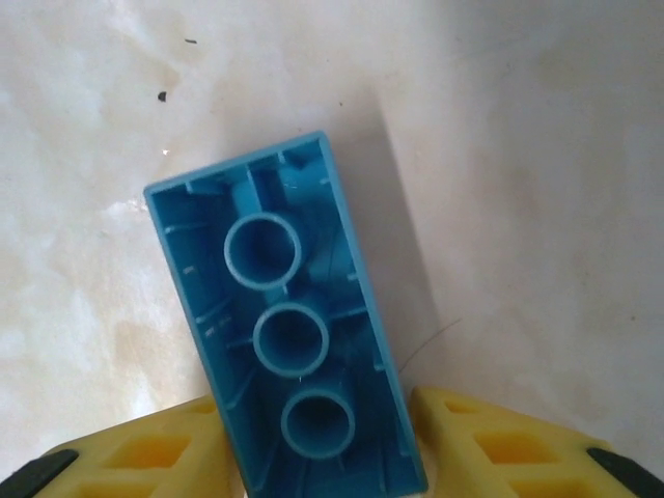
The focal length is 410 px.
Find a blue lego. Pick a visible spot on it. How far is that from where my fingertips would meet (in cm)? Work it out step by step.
Where the fingertips would meet: pixel (334, 407), depth ≈ 9.3 cm
Blue lego: pixel (259, 241), depth ≈ 8.5 cm
Ahead = object depth - fingertip depth = 8.5 - 9.3 = -0.8 cm
Right of the fingertips ≈ -1.6 cm
Down from the fingertips ≈ -3.8 cm
Distance = √(ahead² + right² + down²) = √((-0.8)² + (-1.6)² + (-3.8)²) = 4.2 cm
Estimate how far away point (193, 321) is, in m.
0.075
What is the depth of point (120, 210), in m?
0.092
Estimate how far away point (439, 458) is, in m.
0.075
